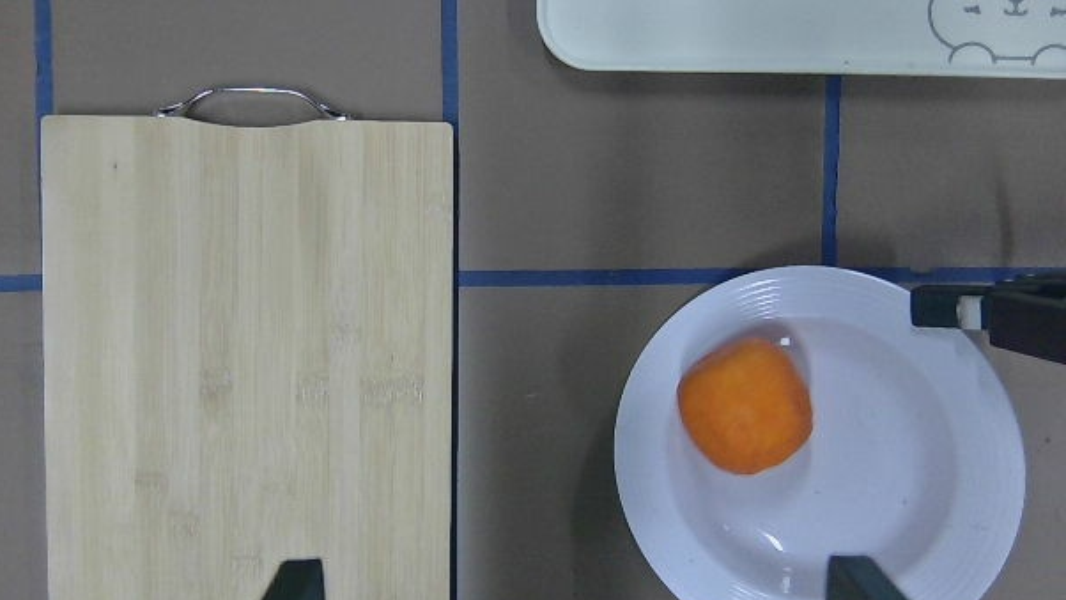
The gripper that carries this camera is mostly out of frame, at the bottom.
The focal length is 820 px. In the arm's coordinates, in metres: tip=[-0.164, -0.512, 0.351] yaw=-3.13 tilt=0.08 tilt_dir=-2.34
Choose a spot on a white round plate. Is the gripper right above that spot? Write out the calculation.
White round plate: at (907, 476)
Going straight down, the gripper lands at: (493, 347)
Offset right in the image ≈ 0.265 m
Offset up in the image ≈ -0.088 m
Image right, in the arm's axes = (cos(yaw), sin(yaw)) = (cos(-3.13), sin(-3.13)) = (-1.000, -0.012)
Image up, in the arm's axes = (-sin(yaw), cos(yaw)) = (0.012, -1.000)
Move = offset right × image right + offset up × image up = 0.265 × (-1.000, -0.012) + (-0.088) × (0.012, -1.000) = (-0.266, 0.085) m
Target = tip + move = (-0.164, -0.512) + (-0.266, 0.085) = (-0.430, -0.427) m
Distance to move = √((-0.266)² + 0.085²) = 0.279 m
Lined up (within 0.02 m)? 0.279 ≥ 0.02, so no
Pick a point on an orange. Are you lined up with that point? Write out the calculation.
Orange: at (744, 397)
Going straight down, the gripper lands at: (493, 347)
Offset right in the image ≈ 0.146 m
Offset up in the image ≈ -0.027 m
Image right, in the arm's axes = (cos(yaw), sin(yaw)) = (cos(-3.13), sin(-3.13)) = (-1.000, -0.012)
Image up, in the arm's axes = (-sin(yaw), cos(yaw)) = (0.012, -1.000)
Move = offset right × image right + offset up × image up = 0.146 × (-1.000, -0.012) + (-0.027) × (0.012, -1.000) = (-0.146, 0.025) m
Target = tip + move = (-0.164, -0.512) + (-0.146, 0.025) = (-0.310, -0.487) m
Distance to move = √((-0.146)² + 0.025²) = 0.148 m
Lined up (within 0.02 m)? 0.148 ≥ 0.02, so no
